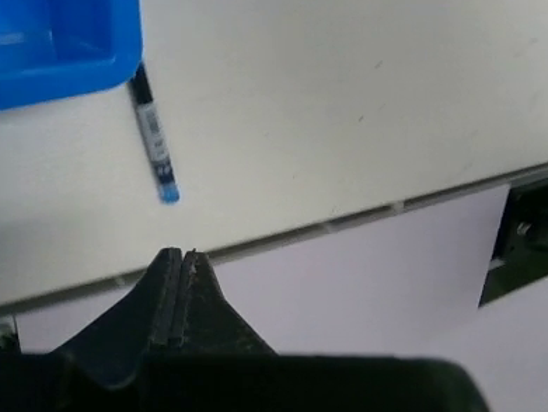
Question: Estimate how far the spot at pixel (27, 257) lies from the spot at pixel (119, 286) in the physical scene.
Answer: 5.7cm.

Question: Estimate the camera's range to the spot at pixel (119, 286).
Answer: 30.5cm.

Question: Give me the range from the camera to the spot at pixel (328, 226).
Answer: 38.8cm.

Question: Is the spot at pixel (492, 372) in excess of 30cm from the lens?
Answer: Yes.

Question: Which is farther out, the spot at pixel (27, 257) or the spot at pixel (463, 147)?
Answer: The spot at pixel (463, 147).

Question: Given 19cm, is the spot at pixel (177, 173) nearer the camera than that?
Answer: No.

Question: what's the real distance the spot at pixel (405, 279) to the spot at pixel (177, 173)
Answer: 23.6cm.

